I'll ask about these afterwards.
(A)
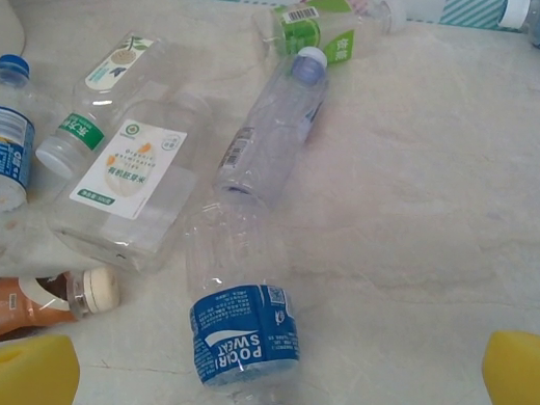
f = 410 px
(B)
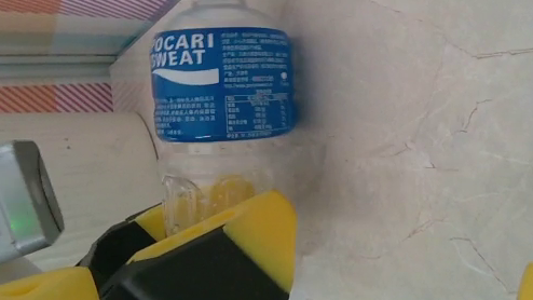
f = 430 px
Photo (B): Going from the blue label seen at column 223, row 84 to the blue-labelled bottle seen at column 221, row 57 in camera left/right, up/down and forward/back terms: 0.1 cm left, 1.1 cm up and 0.1 cm back.
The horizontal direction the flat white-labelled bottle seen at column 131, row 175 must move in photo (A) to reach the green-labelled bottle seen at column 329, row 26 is right.
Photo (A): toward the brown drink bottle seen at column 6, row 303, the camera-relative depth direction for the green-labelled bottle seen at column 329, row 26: closer
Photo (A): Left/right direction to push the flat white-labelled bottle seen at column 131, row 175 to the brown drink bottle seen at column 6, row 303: left.
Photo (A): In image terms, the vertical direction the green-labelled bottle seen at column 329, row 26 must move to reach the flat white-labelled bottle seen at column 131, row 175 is down.
